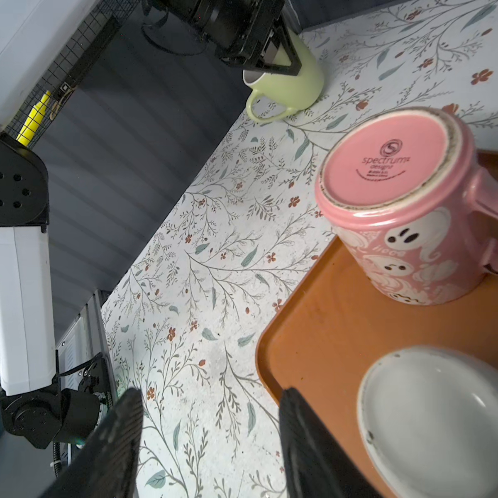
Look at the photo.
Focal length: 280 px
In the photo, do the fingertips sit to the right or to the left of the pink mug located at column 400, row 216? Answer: left
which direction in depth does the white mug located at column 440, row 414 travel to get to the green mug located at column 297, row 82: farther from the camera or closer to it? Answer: farther
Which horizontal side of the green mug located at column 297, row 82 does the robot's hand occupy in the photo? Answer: left
